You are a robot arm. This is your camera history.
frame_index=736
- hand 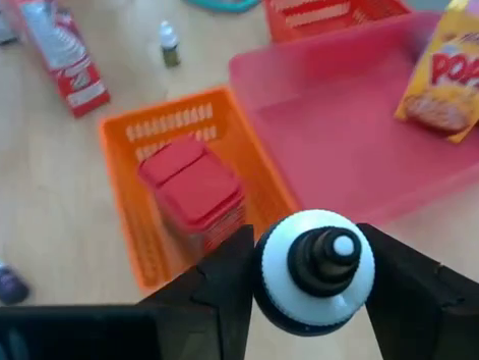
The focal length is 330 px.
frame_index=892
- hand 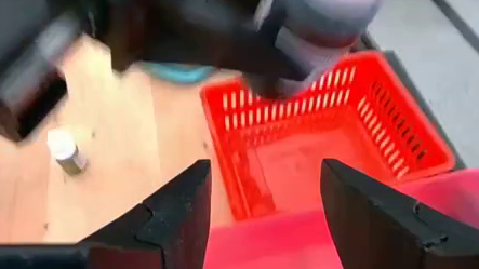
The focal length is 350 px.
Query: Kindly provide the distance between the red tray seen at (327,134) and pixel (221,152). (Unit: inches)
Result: 4.4
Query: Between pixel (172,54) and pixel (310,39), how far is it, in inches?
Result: 2.3
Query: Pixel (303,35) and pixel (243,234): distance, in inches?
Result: 5.1
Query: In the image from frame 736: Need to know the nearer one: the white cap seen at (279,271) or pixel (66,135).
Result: white cap seen at (279,271)
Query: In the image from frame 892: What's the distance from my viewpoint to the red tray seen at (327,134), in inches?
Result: 12.2
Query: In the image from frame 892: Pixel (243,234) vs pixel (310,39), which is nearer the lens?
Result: pixel (310,39)
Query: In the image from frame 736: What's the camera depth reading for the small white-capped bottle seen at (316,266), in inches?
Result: 2.7
